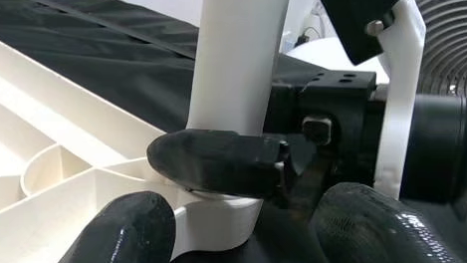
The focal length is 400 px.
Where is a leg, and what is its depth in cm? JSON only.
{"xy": [243, 39], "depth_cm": 15.5}
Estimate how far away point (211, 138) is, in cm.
14.4
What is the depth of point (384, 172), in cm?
14.3
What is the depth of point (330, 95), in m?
0.156
